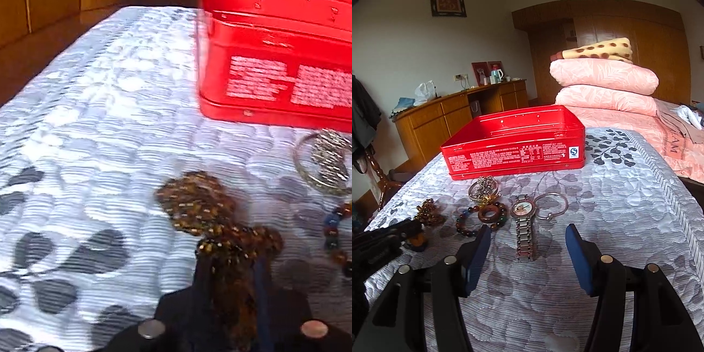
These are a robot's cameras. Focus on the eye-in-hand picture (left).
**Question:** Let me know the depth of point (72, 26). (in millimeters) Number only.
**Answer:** 1671

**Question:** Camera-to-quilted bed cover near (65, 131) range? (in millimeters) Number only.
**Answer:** 216

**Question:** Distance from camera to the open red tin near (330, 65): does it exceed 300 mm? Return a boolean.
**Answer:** false

